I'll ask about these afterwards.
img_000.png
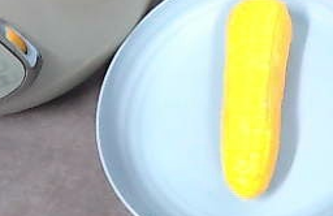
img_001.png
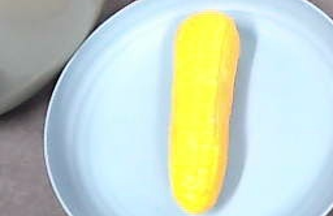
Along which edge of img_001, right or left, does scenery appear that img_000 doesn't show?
right

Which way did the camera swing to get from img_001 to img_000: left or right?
left

